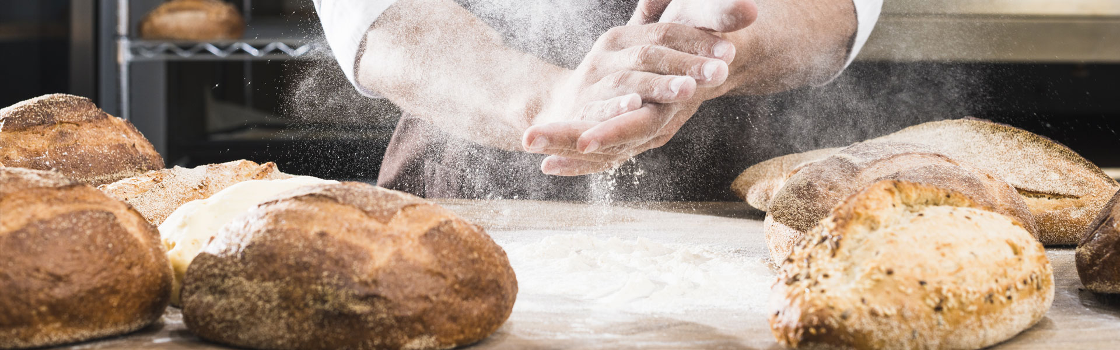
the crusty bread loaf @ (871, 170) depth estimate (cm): 98.2
